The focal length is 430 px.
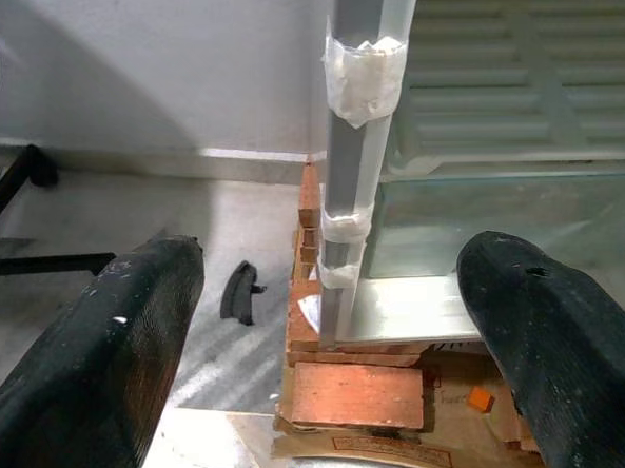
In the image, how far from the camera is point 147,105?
81.8cm

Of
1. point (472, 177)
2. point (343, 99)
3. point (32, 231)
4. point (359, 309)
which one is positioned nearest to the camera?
point (343, 99)

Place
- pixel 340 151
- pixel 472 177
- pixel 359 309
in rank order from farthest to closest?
pixel 359 309 > pixel 472 177 > pixel 340 151

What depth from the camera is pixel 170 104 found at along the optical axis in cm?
81.6

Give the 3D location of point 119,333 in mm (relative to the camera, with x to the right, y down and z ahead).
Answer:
(-27, 14, 60)

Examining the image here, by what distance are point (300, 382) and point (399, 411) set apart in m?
0.16

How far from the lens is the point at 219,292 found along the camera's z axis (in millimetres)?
850

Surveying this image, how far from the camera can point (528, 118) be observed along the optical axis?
380mm

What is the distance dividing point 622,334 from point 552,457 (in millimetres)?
24

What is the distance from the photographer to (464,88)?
398 millimetres

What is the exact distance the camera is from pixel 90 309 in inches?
2.49

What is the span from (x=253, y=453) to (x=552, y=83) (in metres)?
0.68

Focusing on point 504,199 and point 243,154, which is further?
point 243,154

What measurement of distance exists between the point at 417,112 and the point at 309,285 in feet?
1.09

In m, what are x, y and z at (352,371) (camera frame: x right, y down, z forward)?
(0.065, 0.227, 0.705)

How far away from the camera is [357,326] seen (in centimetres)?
55.2

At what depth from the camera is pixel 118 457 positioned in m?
0.06

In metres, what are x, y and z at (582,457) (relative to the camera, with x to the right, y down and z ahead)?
(0.039, 0.033, 0.062)

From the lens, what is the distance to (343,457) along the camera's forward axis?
70.5 centimetres

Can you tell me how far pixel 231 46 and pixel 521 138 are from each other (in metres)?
0.52

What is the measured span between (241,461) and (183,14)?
0.73 metres

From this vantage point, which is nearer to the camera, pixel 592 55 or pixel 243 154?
pixel 592 55

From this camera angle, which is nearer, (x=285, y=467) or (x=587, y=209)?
(x=587, y=209)
